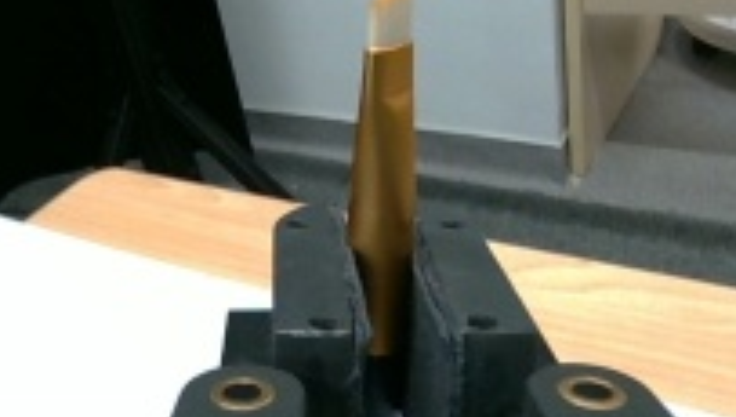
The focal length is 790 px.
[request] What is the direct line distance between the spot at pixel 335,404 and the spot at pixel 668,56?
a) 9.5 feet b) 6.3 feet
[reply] b) 6.3 feet
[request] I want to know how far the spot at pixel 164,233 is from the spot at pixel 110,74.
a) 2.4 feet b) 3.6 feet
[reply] b) 3.6 feet
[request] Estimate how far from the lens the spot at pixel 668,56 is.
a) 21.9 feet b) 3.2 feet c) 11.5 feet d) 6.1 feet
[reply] d) 6.1 feet
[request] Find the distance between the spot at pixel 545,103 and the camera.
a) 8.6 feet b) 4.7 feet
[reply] b) 4.7 feet
